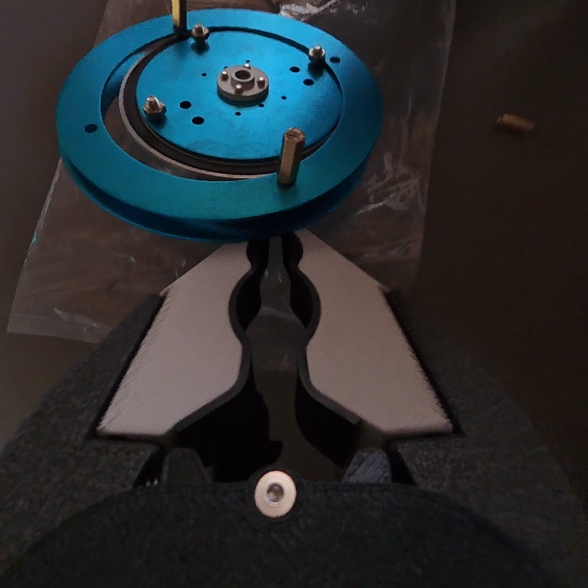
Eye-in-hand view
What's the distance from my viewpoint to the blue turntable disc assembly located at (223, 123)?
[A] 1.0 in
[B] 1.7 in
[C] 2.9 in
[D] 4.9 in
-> [D]
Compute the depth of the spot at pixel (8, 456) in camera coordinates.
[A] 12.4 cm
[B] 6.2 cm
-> [B]
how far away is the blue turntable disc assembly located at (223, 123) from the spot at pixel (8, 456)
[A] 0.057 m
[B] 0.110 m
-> [B]
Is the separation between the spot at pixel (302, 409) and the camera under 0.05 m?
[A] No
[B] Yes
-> [A]
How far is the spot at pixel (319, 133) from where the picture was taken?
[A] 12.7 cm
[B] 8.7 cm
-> [A]
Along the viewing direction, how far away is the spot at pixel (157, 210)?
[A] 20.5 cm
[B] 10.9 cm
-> [B]
